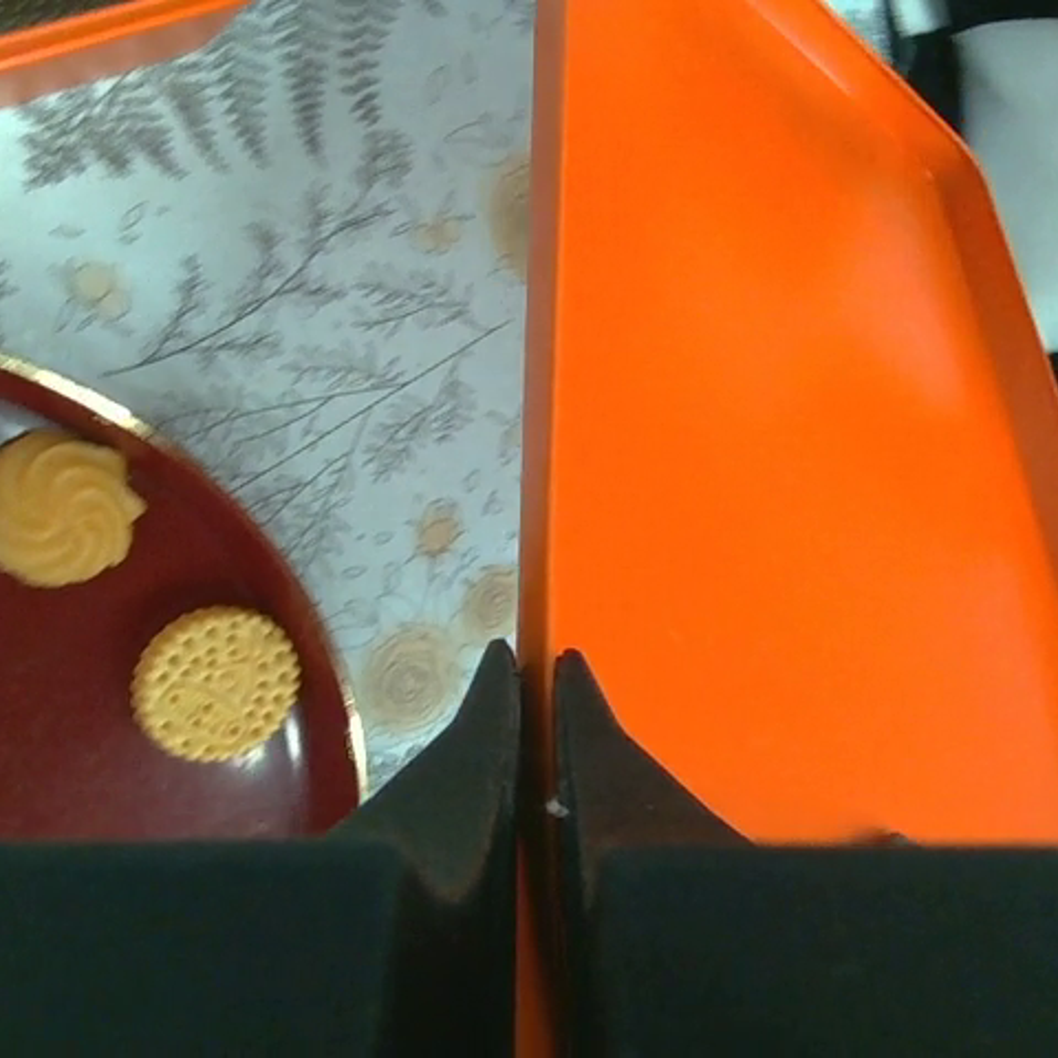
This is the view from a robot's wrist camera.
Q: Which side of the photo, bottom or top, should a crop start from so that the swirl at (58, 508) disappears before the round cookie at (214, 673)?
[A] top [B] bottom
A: [A]
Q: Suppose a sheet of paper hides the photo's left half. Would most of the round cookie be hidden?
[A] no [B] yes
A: [B]
